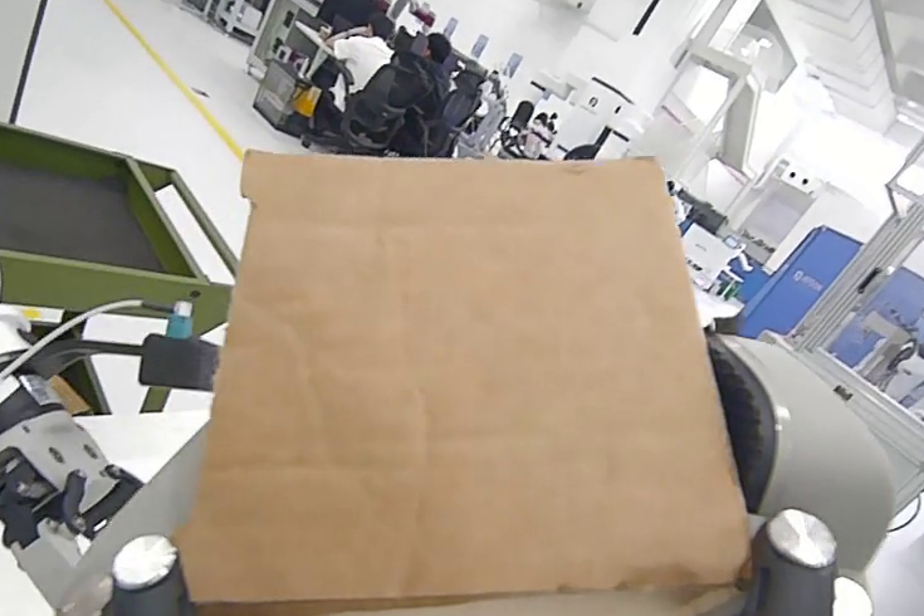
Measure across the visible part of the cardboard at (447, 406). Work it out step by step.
True span ≈ 7.5 cm
Endpoints: (214, 402), (720, 412)
Span in pixels = sqrt((720 - 214)^2 + (412 - 402)^2) = 506 px
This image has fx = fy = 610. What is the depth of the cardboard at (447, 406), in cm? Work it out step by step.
Distance = focal length * true span / span in pixels = 610 * 7.5 / 506 = 9.0 cm
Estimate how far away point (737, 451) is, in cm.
8.8
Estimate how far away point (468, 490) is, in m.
0.08
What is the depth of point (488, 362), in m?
0.09
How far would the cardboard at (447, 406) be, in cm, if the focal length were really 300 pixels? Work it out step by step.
Distance = focal length * true span / span in pixels = 300 * 7.5 / 506 = 4.4 cm
